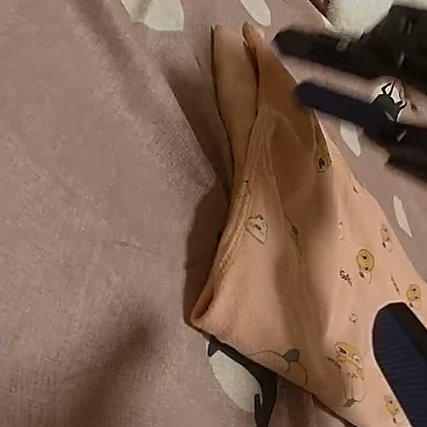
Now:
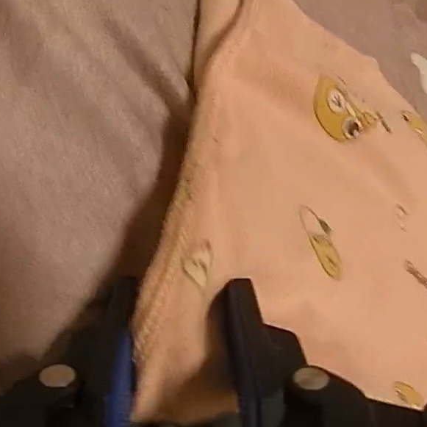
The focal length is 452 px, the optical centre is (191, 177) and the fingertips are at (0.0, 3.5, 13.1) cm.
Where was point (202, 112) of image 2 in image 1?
[241, 144]
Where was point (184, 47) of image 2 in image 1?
[209, 92]
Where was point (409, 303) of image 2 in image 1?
[340, 292]
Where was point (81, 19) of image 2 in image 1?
[158, 66]
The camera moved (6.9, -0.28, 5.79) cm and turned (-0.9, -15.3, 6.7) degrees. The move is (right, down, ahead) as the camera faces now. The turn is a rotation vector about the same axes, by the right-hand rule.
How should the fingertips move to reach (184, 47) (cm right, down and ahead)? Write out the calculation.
Same point in image 1: (209, 92)
Lens distortion: small
Without the rotation = (209, 92) rotated by (0.9, 15.3, -6.7) degrees = (323, 72)
Parallax in x = 323 - 184 = 139 px
Pixels from centre = 323 - 191 = 132 px
Depth = (focal length * move right - pixels from centre * move ahead) / parallax = (452 * 6.9 - 132 * 5.79) / 139 = (3118.8 - 764.28) / 139 = 2354.52 / 139 = 16.9 cm
Right of the camera = (x - centre x) * depth / focal length = (184 - 191) * 16.9 / 452 = -0.3 cm
Down from the camera = (y - centre y) * depth / focal length = (47 - 177) * 16.9 / 452 = -4.9 cm
Offset = (right, down, depth) - fingertips = (-0.3, -4.9, 16.9) - (0.0, 3.5, 13.1) = (-0.3, -8.4, 3.8) cm
If I closed now, would that point be between the fingertips? no
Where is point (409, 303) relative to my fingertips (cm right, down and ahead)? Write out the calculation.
Same point in image 1: (340, 292)
Lens distortion: too large to triangulate
Depth ≈ 17.4 cm
Right of the camera ≈ 9.5 cm
Down from the camera ≈ 5.5 cm
Offset = (right, down, depth) - fingertips = (9.5, 5.5, 17.4) - (0.0, 3.5, 13.1) = (9.5, 2.0, 4.3) cm
If I closed now, would that point be between the fingertips? no
